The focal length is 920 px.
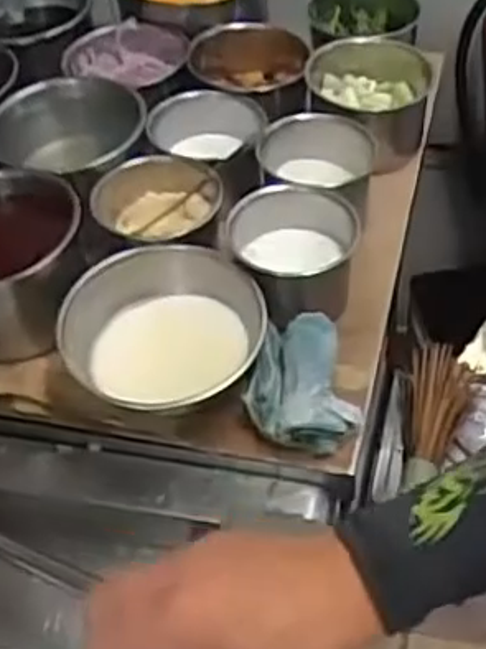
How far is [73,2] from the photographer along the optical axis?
110.4 centimetres

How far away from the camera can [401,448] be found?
127.9cm

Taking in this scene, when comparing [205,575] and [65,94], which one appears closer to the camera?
[205,575]

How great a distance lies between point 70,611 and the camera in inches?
30.08

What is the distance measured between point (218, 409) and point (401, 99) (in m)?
0.43

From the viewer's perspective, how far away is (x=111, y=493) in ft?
2.56

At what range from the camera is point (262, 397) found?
2.466 feet

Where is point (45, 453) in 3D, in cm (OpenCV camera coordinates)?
(-16.9, 11.1, 81.0)

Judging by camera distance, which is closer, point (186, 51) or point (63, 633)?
point (63, 633)

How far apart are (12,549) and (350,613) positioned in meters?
0.39

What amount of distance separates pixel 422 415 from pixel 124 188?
2.007 feet

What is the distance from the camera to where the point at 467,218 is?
4.630 ft

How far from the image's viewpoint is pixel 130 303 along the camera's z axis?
796 mm

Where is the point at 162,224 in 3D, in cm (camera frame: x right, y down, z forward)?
(-7.8, -9.8, 90.4)

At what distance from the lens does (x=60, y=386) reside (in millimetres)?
817

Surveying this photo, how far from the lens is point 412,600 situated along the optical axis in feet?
1.44

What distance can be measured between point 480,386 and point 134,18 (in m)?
0.69

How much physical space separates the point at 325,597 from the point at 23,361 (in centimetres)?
48.7

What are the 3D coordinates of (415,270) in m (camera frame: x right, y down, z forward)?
(0.282, -0.087, 1.479)

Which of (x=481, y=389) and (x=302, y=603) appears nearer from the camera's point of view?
(x=302, y=603)

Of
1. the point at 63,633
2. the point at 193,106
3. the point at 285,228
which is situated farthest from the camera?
the point at 193,106

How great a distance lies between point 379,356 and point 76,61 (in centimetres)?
48.2

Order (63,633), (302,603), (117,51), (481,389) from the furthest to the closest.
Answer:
1. (481,389)
2. (117,51)
3. (63,633)
4. (302,603)
